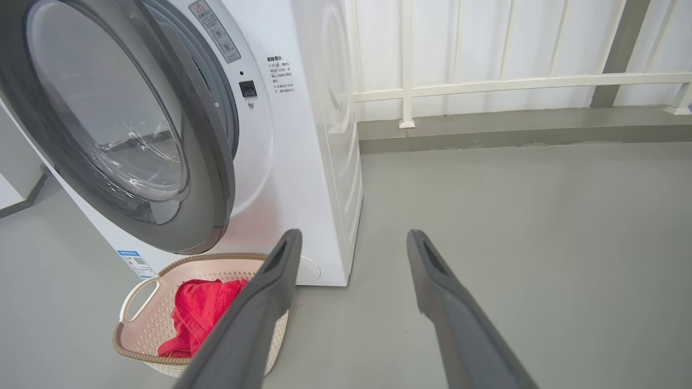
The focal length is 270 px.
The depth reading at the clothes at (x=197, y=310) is 48.2 centimetres.
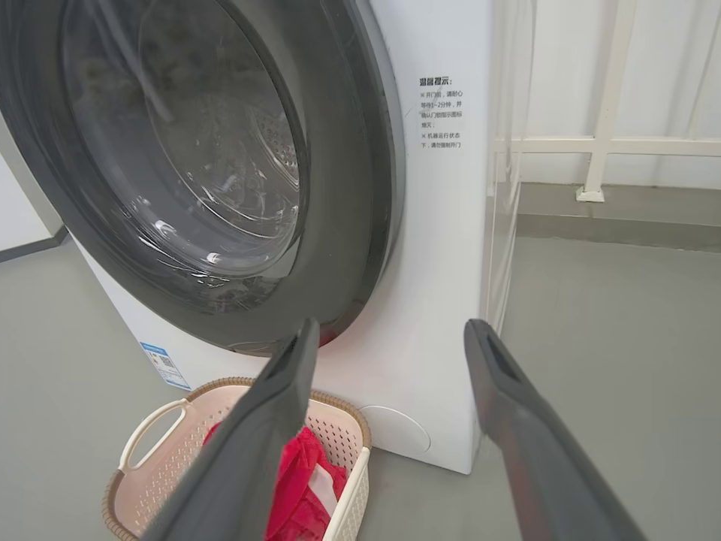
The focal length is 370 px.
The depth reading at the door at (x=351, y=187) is 28.1 centimetres.
